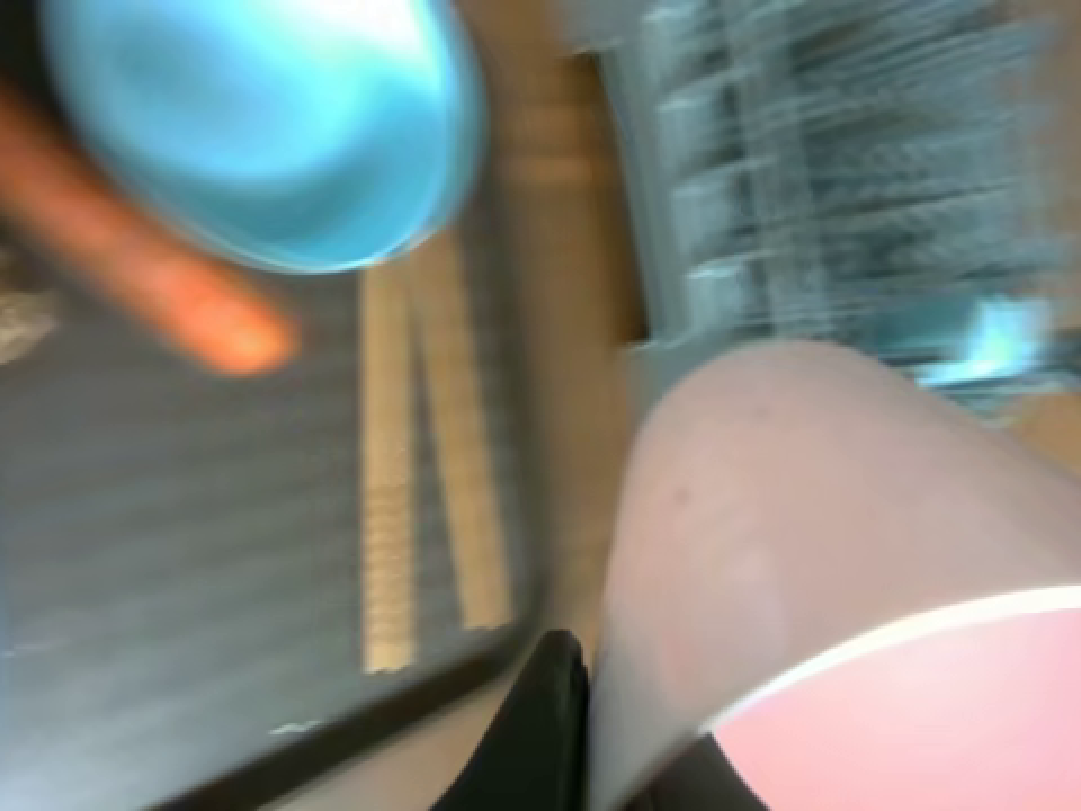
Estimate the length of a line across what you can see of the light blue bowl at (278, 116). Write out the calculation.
True size ≈ 15.7 cm
Opposite edges: (82, 136), (485, 136)
Size in pixels = 485 − 82 = 403 px
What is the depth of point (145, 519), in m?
0.232
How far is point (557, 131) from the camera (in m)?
0.365
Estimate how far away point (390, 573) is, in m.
0.293
